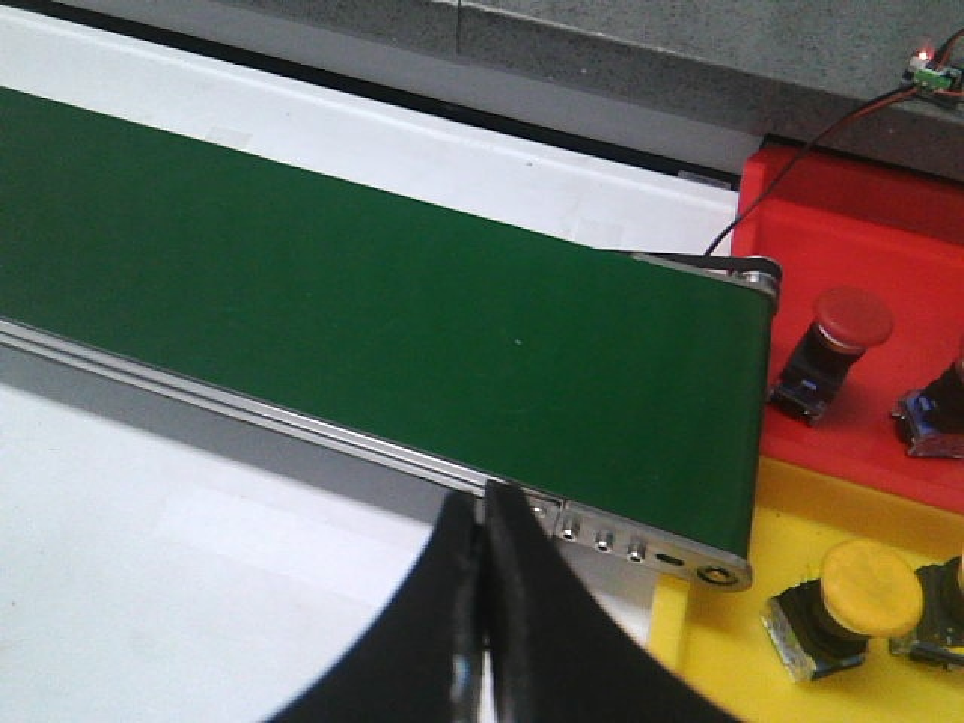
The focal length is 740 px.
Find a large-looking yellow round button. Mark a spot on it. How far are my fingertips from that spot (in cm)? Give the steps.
Where the fingertips would meet: pixel (496, 547), depth ≈ 11.7 cm
Large-looking yellow round button: pixel (871, 591), depth ≈ 28.5 cm
Forward = object depth - fingertip depth = 28.5 - 11.7 = 16.8 cm
Right of the fingertips ≈ 14.7 cm
Down from the fingertips ≈ 6.2 cm
Total distance = sqrt(forward^2 + right^2 + down^2) = sqrt(16.8^2 + 14.7^2 + 6.2^2) = 23.2 cm
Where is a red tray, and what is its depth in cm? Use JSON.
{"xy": [845, 222], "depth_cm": 52.0}
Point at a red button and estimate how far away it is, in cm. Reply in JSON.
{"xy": [851, 315], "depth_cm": 36.8}
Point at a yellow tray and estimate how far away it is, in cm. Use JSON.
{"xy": [711, 639], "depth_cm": 34.6}
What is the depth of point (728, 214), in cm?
52.3
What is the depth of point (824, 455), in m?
0.37
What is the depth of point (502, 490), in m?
0.11
